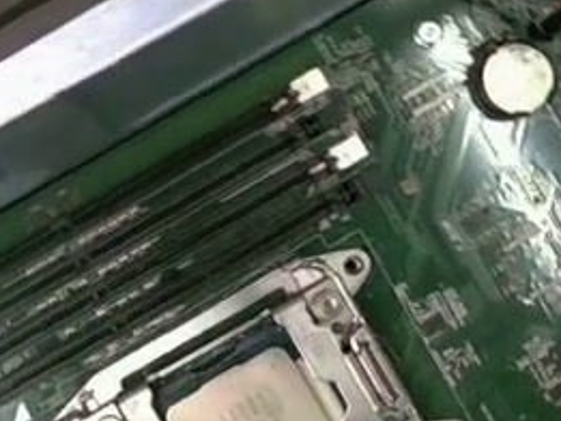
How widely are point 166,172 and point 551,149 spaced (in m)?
0.110

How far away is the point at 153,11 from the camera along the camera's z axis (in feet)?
0.302

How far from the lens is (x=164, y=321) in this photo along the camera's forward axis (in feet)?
0.786

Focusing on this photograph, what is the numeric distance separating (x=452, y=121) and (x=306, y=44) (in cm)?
4.7

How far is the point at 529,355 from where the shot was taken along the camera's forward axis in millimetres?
251

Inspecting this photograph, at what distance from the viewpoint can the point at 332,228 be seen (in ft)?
0.805

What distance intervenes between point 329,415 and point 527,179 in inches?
3.44

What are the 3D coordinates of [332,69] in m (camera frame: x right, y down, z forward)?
(0.014, -0.040, 0.245)

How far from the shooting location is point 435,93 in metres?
0.248

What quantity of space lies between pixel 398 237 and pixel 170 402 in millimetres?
79

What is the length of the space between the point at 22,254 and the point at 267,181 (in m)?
0.072

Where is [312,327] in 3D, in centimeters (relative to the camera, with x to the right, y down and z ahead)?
(0.8, 3.2, 23.8)

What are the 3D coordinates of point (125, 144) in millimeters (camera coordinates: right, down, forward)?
(-44, -19, 238)

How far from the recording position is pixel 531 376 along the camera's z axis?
0.251m

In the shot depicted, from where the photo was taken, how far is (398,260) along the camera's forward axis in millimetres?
247

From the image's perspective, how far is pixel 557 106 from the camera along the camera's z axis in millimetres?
252

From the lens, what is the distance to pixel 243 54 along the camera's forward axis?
0.229m
